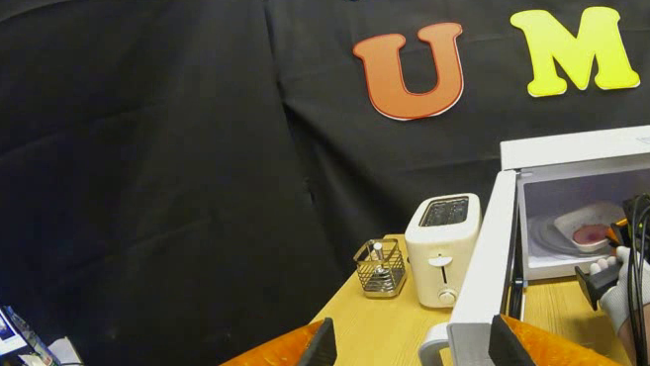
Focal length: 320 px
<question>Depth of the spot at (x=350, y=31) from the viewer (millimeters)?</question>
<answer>About 804 mm.</answer>
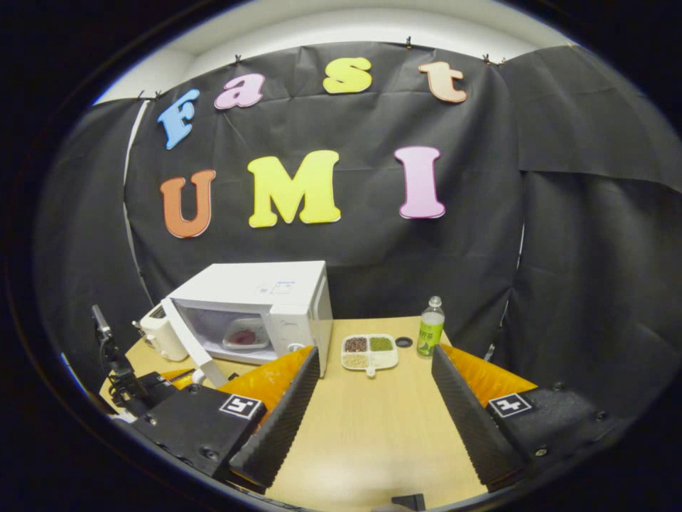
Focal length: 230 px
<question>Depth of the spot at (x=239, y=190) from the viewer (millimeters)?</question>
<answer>About 780 mm.</answer>
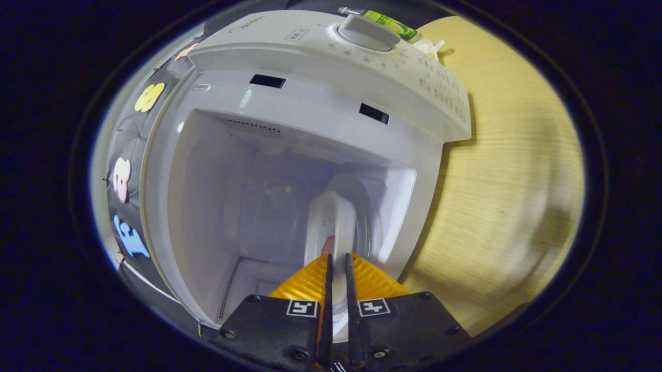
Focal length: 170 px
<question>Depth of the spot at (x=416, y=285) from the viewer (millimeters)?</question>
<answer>About 130 mm.</answer>
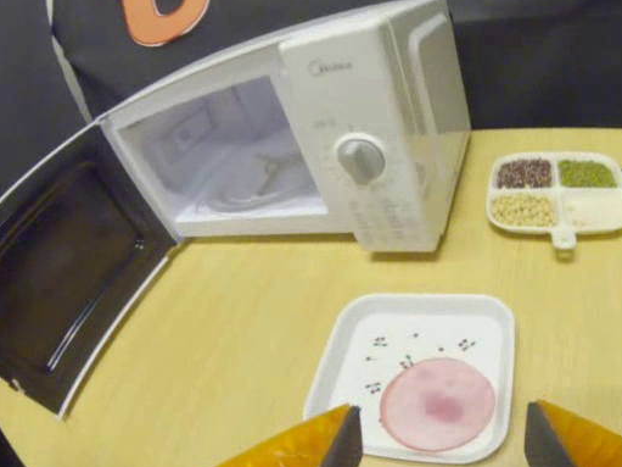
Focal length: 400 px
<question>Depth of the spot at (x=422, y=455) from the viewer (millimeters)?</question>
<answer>About 213 mm.</answer>
